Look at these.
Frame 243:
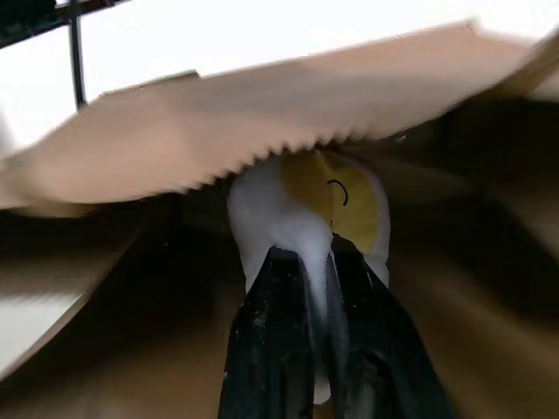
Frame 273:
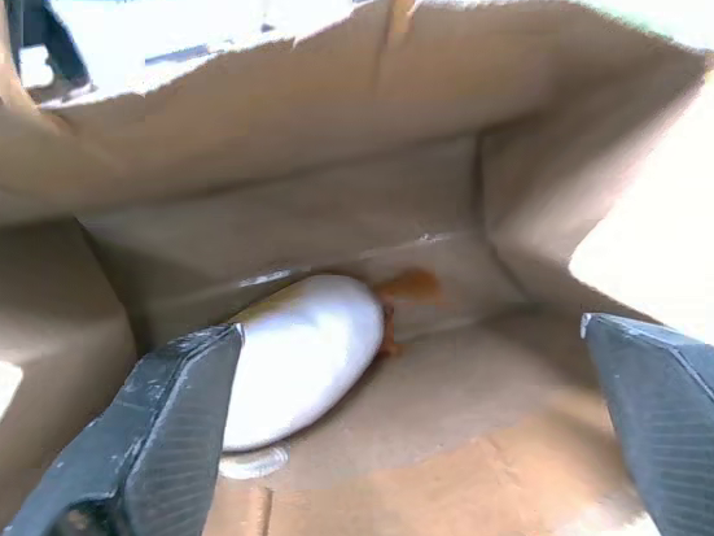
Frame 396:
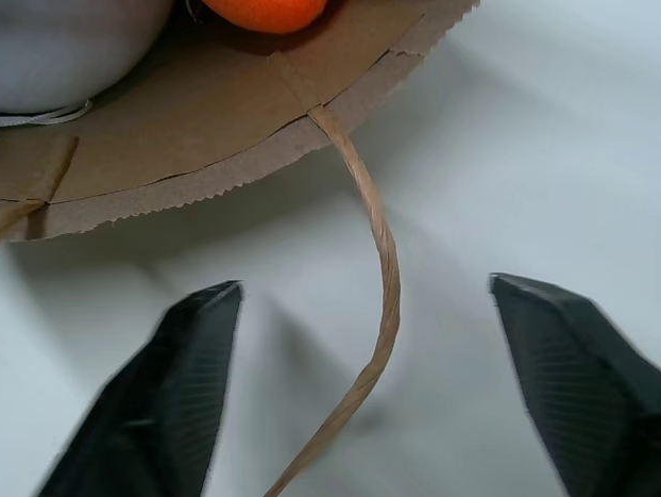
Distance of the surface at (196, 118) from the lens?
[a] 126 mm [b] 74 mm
a
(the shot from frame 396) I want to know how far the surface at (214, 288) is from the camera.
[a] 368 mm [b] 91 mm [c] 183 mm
b
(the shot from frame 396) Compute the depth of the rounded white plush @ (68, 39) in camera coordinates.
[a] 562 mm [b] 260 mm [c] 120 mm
c
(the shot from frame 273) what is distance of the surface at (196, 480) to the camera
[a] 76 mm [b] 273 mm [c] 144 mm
a
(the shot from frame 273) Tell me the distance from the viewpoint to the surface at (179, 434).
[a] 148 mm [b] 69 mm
b
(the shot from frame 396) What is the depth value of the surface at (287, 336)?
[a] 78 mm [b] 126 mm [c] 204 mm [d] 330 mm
b
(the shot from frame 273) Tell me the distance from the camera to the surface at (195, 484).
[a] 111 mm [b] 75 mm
b
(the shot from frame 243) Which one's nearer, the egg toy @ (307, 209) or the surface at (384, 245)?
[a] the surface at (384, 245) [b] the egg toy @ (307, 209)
b
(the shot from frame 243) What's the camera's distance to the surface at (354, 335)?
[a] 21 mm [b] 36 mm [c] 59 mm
c
